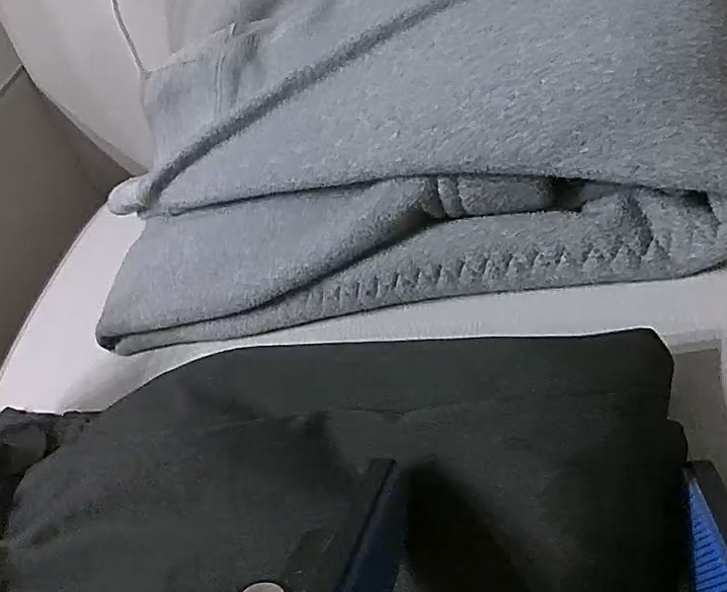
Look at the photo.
Operator: how much deeper in the frame is the spot at (322, 15) than the spot at (693, 367)
Reply in plain English.
Robot: Estimated 171 mm.
Operator: how much deeper in the frame is the spot at (184, 75) than the spot at (370, 123)
Reply in plain English.
Robot: Estimated 147 mm.
Operator: how much deeper in the frame is the spot at (422, 412) than the spot at (507, 457)
Reply in plain English.
Robot: Estimated 25 mm.
Operator: Report the depth value at the spot at (692, 68). Reply in plain English.
Robot: That's 140 mm.
Operator: How distant is the spot at (507, 457) from the spot at (692, 68)? Reply in plain English.
Robot: Best guess: 111 mm.
Operator: In three-dimensional space, how far apart are the spot at (422, 412) and the spot at (184, 75)? Reply in plain English.
Robot: 298 mm or so.
